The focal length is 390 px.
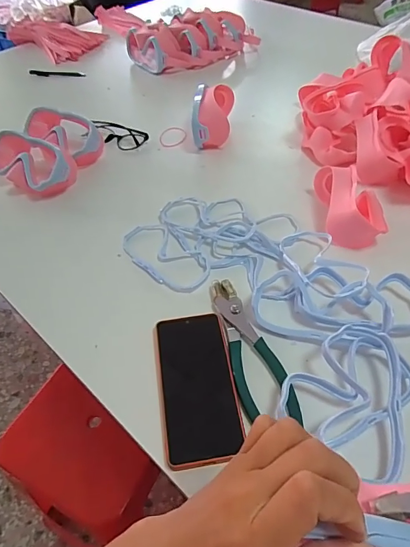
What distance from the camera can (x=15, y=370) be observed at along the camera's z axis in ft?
4.255

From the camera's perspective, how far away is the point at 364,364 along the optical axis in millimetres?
434

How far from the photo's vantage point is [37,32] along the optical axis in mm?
1116

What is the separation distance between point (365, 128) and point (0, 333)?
1.350 metres

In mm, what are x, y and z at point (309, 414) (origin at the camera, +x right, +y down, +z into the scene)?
(105, 142, 393)

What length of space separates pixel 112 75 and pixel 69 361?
87.4 centimetres

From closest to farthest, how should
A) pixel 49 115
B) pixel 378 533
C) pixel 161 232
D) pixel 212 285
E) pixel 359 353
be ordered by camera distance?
pixel 378 533 → pixel 359 353 → pixel 212 285 → pixel 161 232 → pixel 49 115

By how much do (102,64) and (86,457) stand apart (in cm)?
98.0

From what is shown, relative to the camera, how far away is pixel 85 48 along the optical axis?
3.501ft

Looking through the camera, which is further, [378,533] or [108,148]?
[108,148]

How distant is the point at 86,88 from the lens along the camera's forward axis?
1.002 m

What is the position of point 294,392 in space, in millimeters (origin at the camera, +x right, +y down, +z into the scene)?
(92, 124, 405)

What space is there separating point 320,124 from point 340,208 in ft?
0.749

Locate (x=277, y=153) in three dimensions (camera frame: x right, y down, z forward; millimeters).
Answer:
(141, -234, 763)

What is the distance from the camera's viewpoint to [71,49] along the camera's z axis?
105.4 centimetres

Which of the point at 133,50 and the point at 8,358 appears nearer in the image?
the point at 133,50

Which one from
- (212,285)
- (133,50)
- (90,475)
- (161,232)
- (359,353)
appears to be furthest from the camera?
(133,50)

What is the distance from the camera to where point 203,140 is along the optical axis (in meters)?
0.695

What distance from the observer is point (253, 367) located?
0.434 metres

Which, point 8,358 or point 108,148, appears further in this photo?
point 8,358

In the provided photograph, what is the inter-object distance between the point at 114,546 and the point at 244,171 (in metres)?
0.639

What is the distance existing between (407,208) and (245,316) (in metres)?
0.340

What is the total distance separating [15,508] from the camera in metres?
1.043
